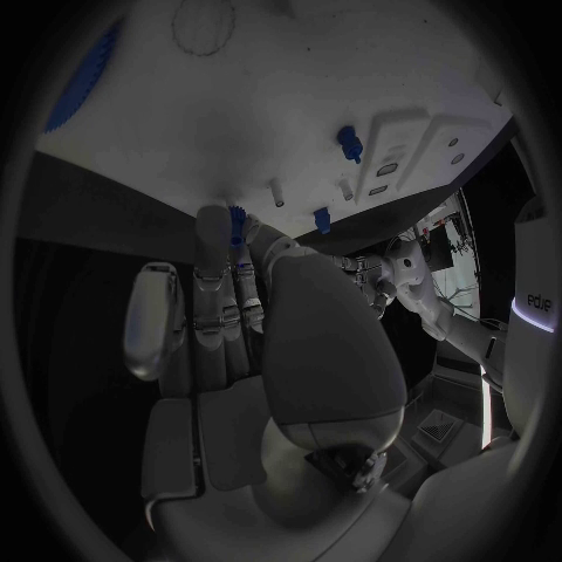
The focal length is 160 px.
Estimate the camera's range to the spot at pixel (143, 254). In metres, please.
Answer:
0.150 m.
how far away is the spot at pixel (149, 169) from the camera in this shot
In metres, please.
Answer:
0.068 m.
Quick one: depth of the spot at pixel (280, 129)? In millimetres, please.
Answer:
79 mm.
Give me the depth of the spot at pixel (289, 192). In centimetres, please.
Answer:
14.5 cm.
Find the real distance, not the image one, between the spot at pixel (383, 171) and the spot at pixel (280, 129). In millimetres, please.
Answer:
115 mm.
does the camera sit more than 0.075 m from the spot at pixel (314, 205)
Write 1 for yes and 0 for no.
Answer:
1
